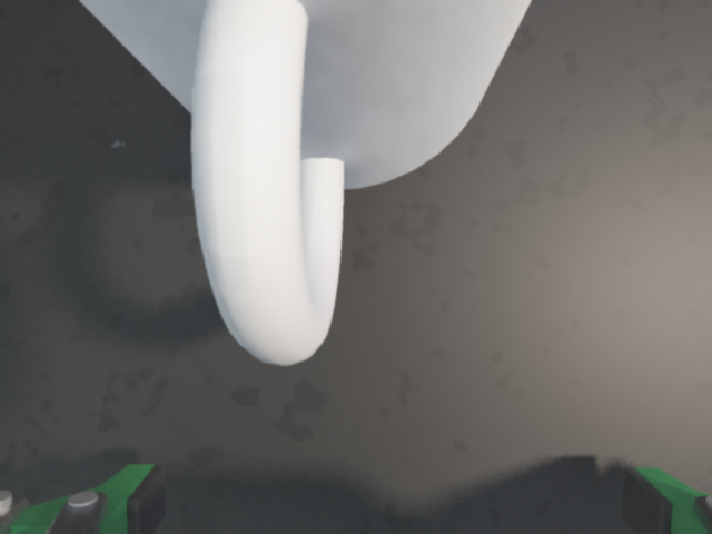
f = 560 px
[INFO] the spot at pixel (387, 485) depth (cm): 13.4
[INFO] distance the spot at pixel (689, 82) to the spot at pixel (244, 378) (cm): 13.1
[INFO] camera range to the spot at pixel (688, 68) (cm): 13.8
[INFO] camera range to the spot at pixel (473, 303) (cm): 13.6
[INFO] the spot at pixel (539, 214) depth value (cm): 13.7
[INFO] sensor-to-spot at pixel (711, 53) distance (cm): 13.8
[INFO] the spot at pixel (244, 378) z-depth (cm): 13.7
